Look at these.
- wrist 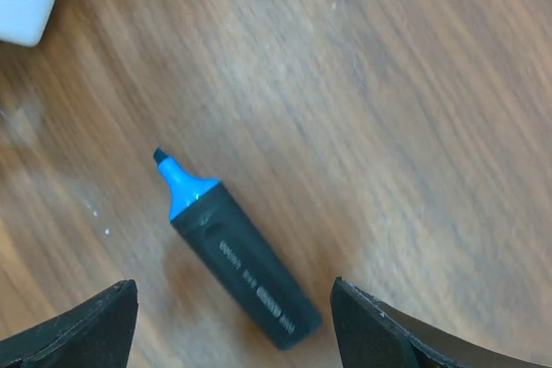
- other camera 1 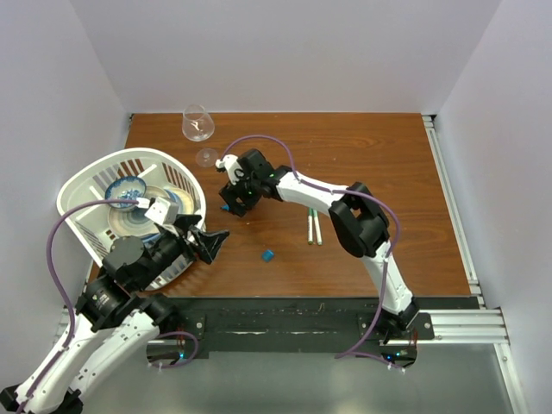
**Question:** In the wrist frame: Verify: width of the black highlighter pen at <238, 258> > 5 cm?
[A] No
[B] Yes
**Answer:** [A] No

